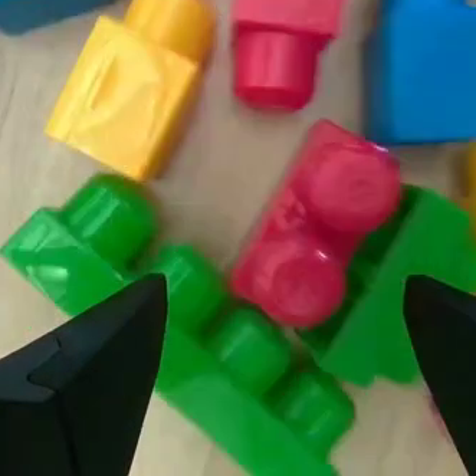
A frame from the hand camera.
Before grasping, in my camera's picture, do I need to go up or down to point straight at the green brick at (209,324)? -> down
Side offset from my fingertips to the red brick at (311,239)? Use inches. Positive means right. -> 0.4
Where does the green brick at (209,324) sit laterally compared with the fingertips? Use inches. Use signs: + is right. -> -0.8
Please report the distance between the lens and the green brick at (209,324). Use inches. -> 5.8
